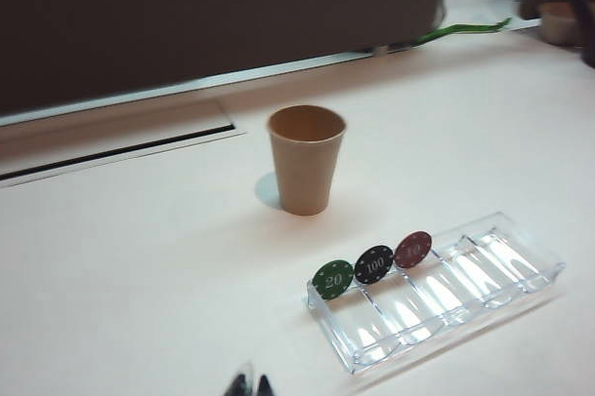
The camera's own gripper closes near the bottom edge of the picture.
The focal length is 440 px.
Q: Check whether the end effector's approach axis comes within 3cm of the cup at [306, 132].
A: No.
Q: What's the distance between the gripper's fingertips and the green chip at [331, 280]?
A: 26.7cm.
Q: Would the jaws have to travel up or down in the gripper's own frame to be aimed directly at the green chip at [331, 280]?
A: Down.
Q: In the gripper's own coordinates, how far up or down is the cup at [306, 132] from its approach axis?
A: Down: 6.4cm.
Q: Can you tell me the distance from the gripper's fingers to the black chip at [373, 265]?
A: 28.8cm.
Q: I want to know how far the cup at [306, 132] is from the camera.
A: 44.9cm.
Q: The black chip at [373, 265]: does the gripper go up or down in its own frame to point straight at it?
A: Down.
